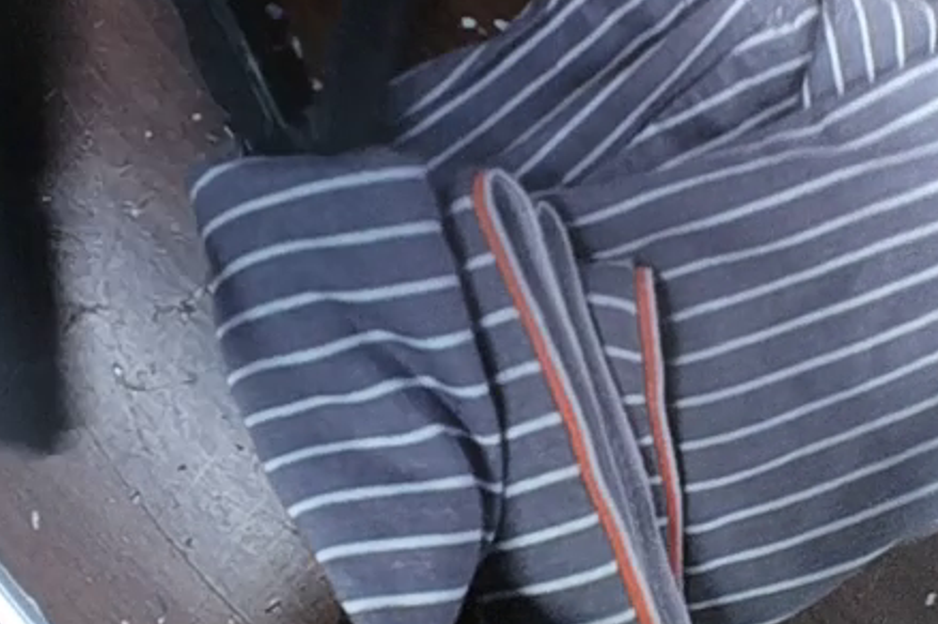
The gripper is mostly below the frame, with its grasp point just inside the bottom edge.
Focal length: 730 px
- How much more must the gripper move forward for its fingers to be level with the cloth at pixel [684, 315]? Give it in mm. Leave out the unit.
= 33
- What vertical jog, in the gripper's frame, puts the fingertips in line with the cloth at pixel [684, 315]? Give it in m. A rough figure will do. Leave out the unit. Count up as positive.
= 0.03
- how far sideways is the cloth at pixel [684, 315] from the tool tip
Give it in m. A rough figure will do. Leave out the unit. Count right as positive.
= 0.04
